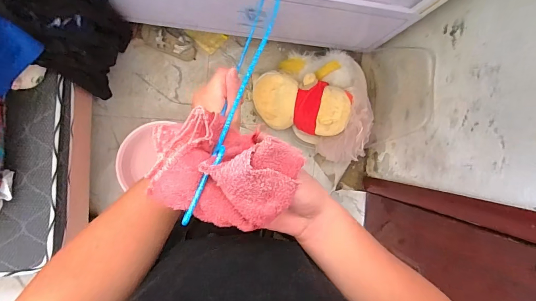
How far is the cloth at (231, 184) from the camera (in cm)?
24.2
